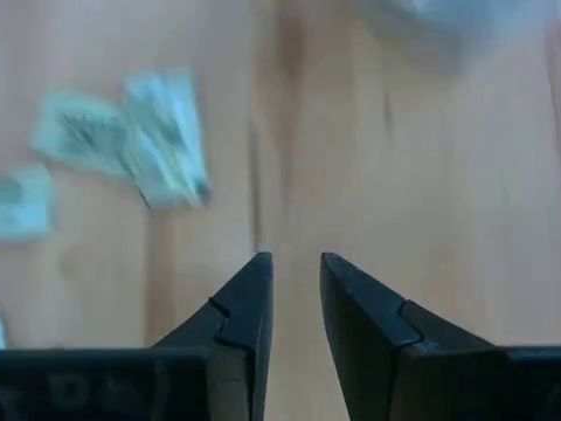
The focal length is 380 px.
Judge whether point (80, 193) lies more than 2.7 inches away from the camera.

Yes

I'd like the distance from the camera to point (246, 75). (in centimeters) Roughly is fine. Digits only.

16

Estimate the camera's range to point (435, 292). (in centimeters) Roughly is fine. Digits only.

14

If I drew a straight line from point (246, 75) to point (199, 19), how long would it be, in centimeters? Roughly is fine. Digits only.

3

